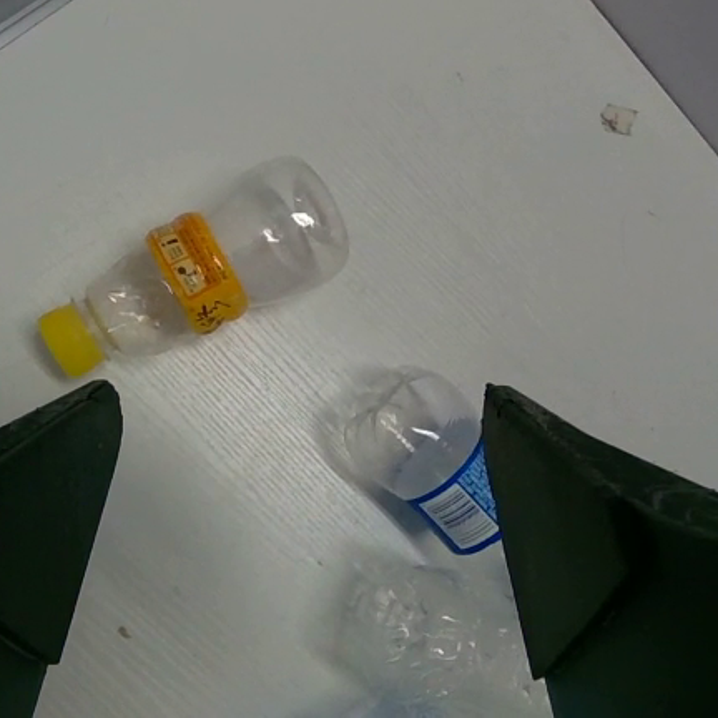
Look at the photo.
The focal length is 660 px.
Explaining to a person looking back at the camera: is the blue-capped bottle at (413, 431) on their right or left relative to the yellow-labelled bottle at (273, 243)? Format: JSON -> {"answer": "left"}
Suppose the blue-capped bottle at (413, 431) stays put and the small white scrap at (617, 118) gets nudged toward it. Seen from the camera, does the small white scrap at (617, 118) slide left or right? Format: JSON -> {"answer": "left"}
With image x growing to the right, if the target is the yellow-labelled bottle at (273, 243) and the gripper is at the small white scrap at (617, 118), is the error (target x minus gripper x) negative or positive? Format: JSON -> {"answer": "negative"}
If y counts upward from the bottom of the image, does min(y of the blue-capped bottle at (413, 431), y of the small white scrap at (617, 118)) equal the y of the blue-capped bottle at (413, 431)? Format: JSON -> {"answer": "yes"}
